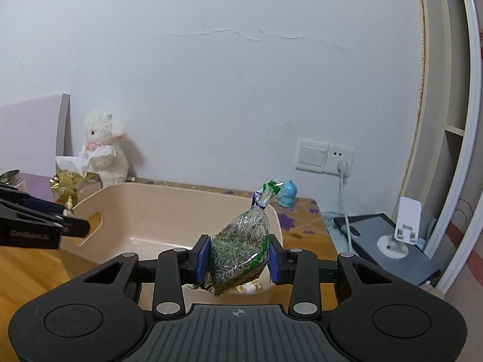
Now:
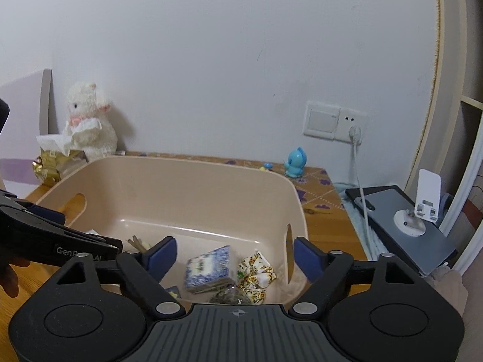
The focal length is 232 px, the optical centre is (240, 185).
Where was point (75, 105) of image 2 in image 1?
[92, 132]
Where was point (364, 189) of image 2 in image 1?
[351, 217]
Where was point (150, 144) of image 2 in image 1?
[158, 173]
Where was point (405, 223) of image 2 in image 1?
[388, 246]
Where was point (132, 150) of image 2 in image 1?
[142, 176]
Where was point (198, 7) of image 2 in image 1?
[205, 51]
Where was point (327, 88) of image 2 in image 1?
[317, 126]
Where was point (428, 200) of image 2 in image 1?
[408, 224]
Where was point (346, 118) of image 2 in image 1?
[334, 153]
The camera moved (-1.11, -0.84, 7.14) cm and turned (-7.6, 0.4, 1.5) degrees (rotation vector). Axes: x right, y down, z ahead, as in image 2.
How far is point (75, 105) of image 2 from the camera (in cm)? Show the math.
Same point in image 1: (92, 132)
Lens distortion: too large to triangulate
Depth by eye ≈ 44.9 cm
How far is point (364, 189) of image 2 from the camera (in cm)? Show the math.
Same point in image 1: (351, 217)
Lens distortion: too large to triangulate
Depth by eye ≈ 59.0 cm
